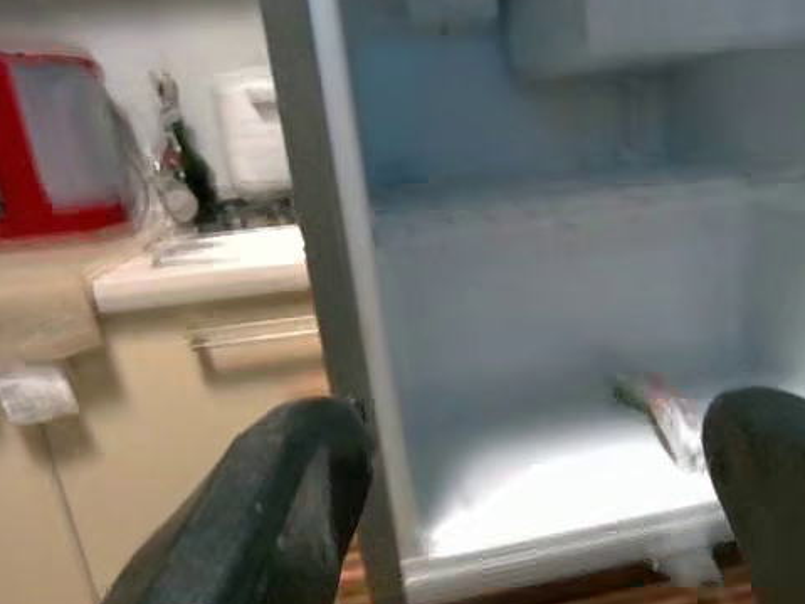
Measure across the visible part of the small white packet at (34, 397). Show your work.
True span ≈ 6.7 cm
Edge pixels: (28, 366), (39, 422)
Apparent span = √((39 - 28)² + (422 - 366)²) = 57 px
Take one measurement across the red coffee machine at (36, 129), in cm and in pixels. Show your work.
True span ≈ 25.7 cm
Edge pixels: (36, 51), (36, 236)
Apparent span = 236 - 51 = 185 px
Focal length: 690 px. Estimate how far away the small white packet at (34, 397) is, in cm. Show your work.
Distance from the camera = focal length × true span / apparent span = 690 × 6.7 / 57 = 81.1 cm
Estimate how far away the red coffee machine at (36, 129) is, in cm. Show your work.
Distance from the camera = focal length × true span / apparent span = 690 × 25.7 / 185 = 95.9 cm
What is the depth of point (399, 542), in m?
0.422
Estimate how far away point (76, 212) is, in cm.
101.2
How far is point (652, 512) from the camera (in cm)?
46.2
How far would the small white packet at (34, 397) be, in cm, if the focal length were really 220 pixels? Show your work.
Distance from the camera = focal length × true span / apparent span = 220 × 6.7 / 57 = 25.9 cm
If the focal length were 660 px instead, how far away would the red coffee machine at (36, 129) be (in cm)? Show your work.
Distance from the camera = focal length × true span / apparent span = 660 × 25.7 / 185 = 91.7 cm
